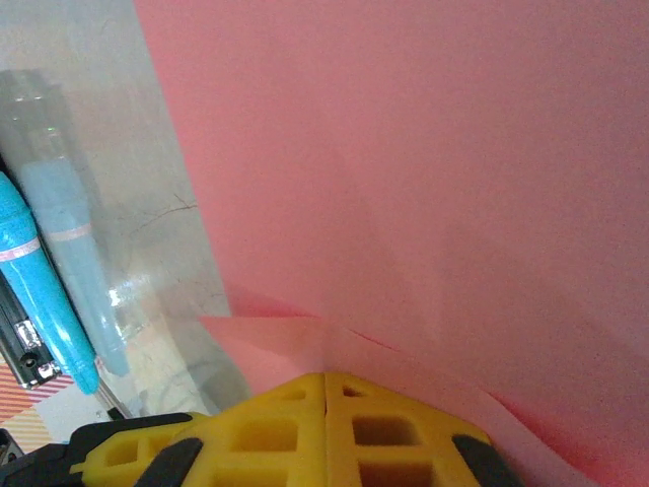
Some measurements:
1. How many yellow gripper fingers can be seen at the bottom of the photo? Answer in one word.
Two
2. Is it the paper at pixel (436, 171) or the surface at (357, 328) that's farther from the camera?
The surface at (357, 328)
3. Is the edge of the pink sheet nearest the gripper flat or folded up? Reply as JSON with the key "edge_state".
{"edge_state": "folded up"}
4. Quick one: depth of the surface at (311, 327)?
About 0.087 m
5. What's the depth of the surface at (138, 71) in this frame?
About 0.104 m
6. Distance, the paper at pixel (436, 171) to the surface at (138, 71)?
About 0.089 m
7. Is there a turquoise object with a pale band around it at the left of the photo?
Yes, a turquoise object with a pale band is at the left.
